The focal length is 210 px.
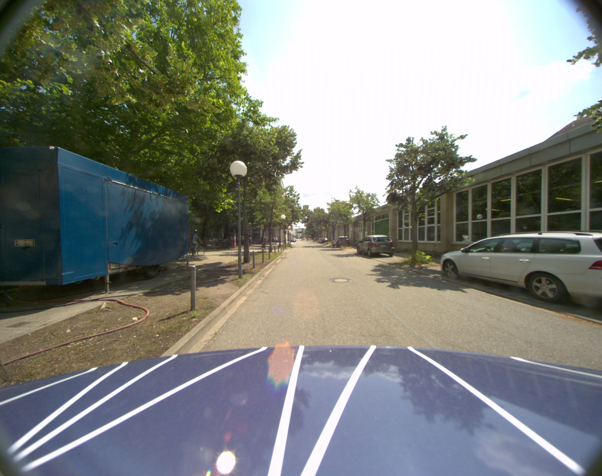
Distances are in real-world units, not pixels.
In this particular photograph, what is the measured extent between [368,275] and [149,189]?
848 centimetres

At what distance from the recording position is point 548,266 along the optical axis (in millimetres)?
4449

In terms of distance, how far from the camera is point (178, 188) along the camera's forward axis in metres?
10.5

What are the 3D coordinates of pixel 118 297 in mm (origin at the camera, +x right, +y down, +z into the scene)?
(-4505, 1394, 5186)

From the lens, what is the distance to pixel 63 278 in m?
4.01

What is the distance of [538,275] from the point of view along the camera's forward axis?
457cm

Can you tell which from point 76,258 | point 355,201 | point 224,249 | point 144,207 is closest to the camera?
point 76,258

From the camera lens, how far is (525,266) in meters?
4.85

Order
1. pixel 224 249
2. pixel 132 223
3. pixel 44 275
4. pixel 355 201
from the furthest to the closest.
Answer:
1. pixel 224 249
2. pixel 355 201
3. pixel 132 223
4. pixel 44 275

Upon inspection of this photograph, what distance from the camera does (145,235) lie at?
6147 mm

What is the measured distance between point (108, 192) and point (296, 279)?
19.8 feet

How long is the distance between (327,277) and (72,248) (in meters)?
7.26

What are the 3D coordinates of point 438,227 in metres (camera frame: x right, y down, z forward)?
(9.31, -0.89, 14.45)

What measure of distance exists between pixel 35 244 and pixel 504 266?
9976 mm

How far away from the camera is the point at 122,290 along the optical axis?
5.82 meters

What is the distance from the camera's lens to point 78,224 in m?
4.29

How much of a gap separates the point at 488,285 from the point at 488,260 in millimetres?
668

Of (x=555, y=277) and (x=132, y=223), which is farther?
(x=132, y=223)

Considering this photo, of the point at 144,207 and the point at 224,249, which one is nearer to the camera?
the point at 144,207

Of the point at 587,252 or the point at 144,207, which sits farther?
the point at 144,207

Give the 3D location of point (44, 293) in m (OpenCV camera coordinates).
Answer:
(-4.68, 0.96, 3.83)

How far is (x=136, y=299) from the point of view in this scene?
5016mm

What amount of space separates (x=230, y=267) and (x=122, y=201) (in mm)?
5652
